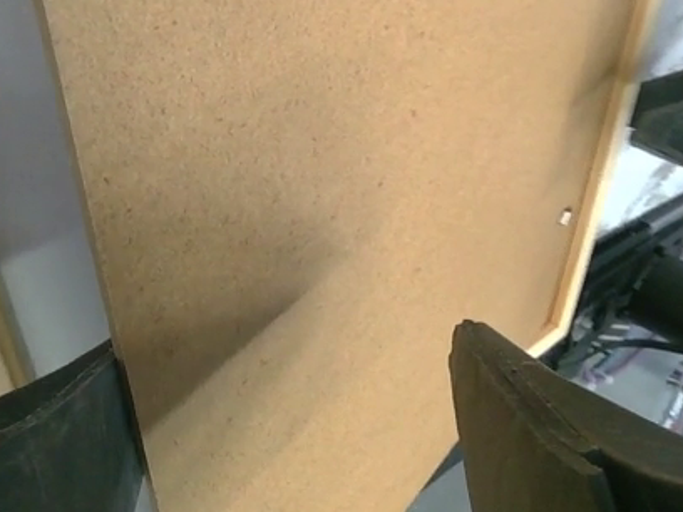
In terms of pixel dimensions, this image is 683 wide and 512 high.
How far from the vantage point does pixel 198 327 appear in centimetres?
15.9

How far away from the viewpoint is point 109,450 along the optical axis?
11.0 centimetres

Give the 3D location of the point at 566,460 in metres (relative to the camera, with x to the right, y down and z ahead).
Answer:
(0.026, 0.024, 0.076)

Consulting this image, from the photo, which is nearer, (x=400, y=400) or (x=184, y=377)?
(x=184, y=377)

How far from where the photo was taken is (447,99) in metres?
0.219

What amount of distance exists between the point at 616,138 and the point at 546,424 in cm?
31.5

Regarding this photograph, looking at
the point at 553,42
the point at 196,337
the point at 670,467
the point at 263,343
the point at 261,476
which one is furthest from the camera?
the point at 553,42

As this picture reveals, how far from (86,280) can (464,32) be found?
14.2cm

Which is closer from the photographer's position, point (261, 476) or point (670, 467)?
point (670, 467)

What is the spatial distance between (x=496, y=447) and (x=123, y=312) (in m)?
0.079

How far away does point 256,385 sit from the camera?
0.190 meters

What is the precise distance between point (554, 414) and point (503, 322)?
0.908ft

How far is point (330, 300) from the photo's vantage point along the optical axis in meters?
0.207

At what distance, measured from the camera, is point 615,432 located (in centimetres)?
8.2

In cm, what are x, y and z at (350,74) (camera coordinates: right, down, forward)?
(0.2, -4.8, 17.3)

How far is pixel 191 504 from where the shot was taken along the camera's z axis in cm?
18.5

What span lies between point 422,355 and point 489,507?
173mm

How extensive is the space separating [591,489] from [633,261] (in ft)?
1.580

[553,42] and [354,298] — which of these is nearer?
[354,298]

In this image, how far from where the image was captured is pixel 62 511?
91 millimetres

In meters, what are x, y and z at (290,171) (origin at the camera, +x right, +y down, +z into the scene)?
(-0.013, -0.021, 0.167)

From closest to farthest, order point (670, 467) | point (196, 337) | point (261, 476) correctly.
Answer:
point (670, 467) → point (196, 337) → point (261, 476)

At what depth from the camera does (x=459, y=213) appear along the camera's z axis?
0.261 meters
